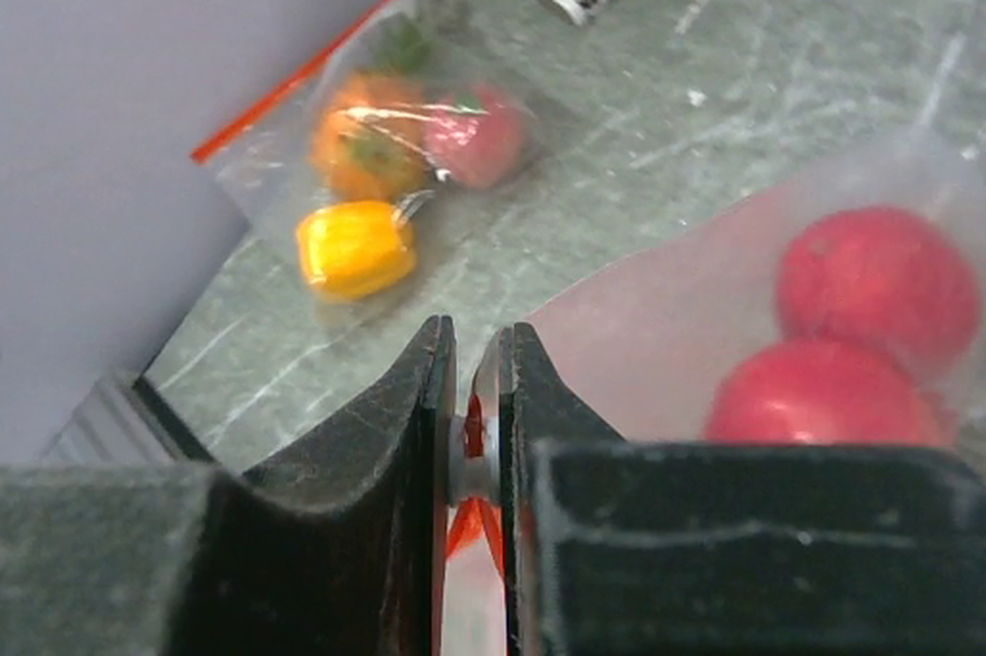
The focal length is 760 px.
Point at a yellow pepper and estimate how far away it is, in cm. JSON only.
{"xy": [355, 246], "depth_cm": 54.9}
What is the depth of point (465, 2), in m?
0.70
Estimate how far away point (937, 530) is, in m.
0.03
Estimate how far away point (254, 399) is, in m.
0.61
